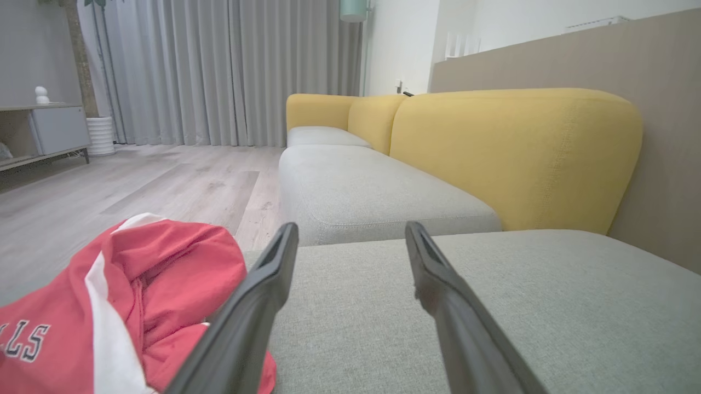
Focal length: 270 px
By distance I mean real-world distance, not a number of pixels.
[request] Please give distance of point <477, 102> from point <258, 198>.
[reply] 1.29 metres
[request] Distance from camera: which is greater, point <477, 102> or point <361, 15>?
[reply] point <361, 15>
[request] Any idea how far point <234, 255> is from point <277, 89>?
[reply] 3.53 metres
[request] How far away does point <277, 89> sit from the point where this was shot?
[reply] 3.31 metres
